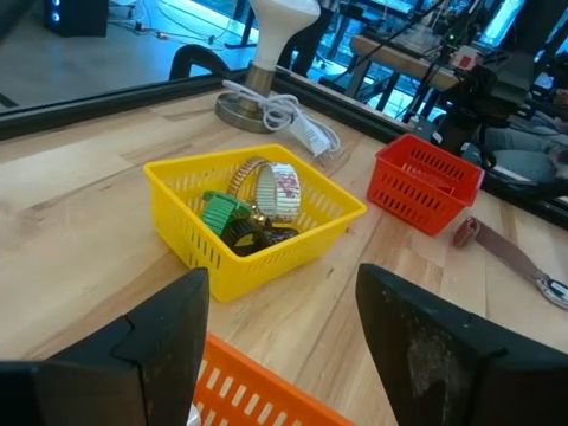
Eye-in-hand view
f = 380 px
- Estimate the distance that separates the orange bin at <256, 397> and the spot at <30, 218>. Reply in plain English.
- Close to 21.4 centimeters.
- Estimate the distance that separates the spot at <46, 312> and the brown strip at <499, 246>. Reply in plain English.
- Close to 46.5 centimeters.
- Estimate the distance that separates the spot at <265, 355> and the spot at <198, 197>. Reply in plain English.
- Close to 14.4 centimeters.
